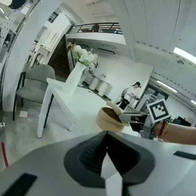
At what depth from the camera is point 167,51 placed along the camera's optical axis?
1.50 meters

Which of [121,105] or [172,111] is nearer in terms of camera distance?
[121,105]

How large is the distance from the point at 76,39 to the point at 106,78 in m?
3.60

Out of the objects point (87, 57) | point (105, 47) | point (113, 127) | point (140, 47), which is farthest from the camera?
point (105, 47)

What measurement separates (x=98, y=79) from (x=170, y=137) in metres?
3.97

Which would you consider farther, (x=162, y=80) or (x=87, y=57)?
(x=162, y=80)

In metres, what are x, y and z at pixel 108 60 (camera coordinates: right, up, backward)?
(0.593, 2.174, -3.988)

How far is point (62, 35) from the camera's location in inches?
84.28

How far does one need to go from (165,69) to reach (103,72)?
3144mm

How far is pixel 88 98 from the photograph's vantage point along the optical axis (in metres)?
0.69

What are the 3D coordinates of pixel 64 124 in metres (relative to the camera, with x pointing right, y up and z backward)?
(-0.596, -0.472, -1.254)

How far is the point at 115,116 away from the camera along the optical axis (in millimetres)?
356

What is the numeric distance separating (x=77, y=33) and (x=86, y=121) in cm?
599.9

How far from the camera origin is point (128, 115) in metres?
0.27

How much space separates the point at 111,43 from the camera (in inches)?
111.15

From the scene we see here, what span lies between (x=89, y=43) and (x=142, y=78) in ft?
13.16

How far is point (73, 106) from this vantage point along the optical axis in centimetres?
41.6

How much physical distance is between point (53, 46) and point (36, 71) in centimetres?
205.2

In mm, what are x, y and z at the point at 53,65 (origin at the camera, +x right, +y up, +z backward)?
(-2145, 1499, -3107)

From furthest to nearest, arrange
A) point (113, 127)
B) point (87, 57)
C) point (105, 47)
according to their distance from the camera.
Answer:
1. point (105, 47)
2. point (87, 57)
3. point (113, 127)

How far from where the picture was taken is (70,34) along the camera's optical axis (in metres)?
4.52

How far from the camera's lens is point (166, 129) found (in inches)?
7.23

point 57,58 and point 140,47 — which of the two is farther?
point 57,58
